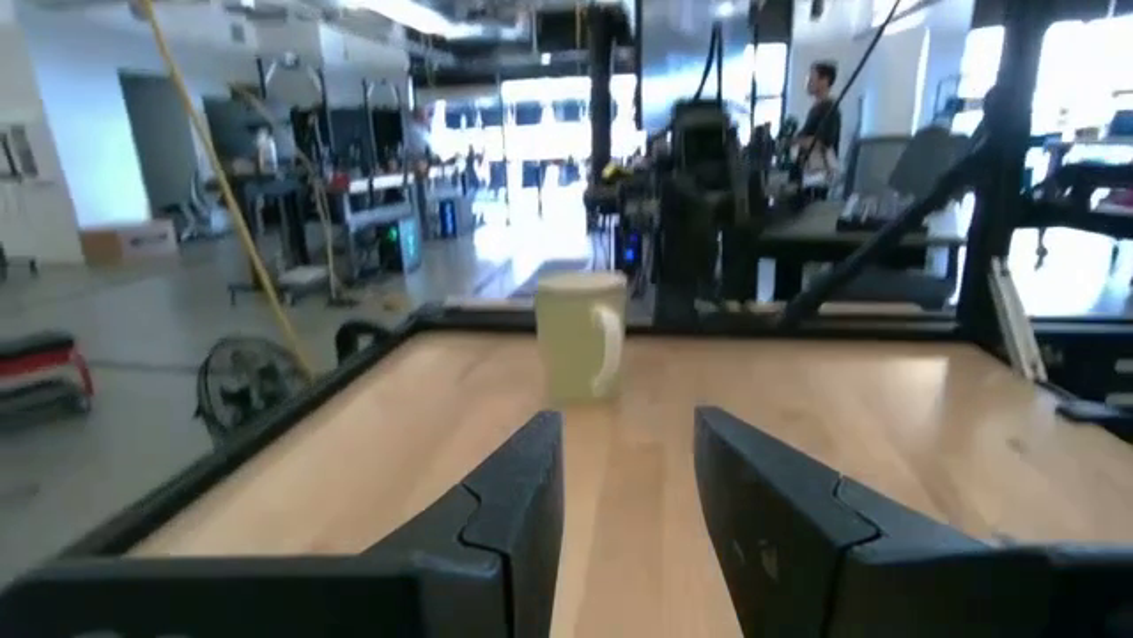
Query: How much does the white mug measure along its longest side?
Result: roughly 12.5 cm
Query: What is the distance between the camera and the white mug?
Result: roughly 53.4 cm
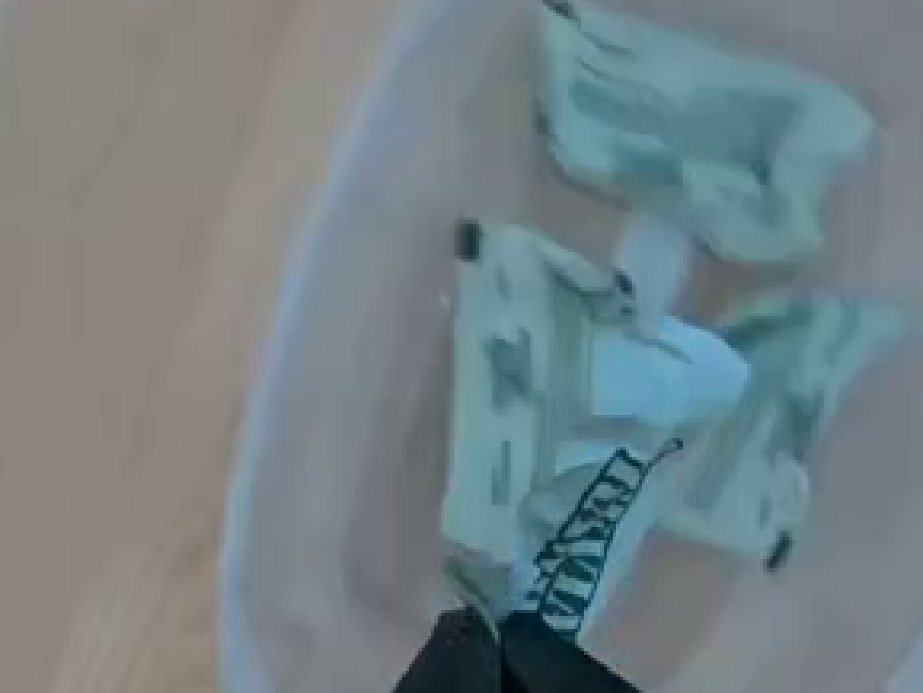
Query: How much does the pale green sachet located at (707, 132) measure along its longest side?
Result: roughly 5.0 cm
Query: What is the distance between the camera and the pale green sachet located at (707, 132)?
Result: roughly 17.0 cm
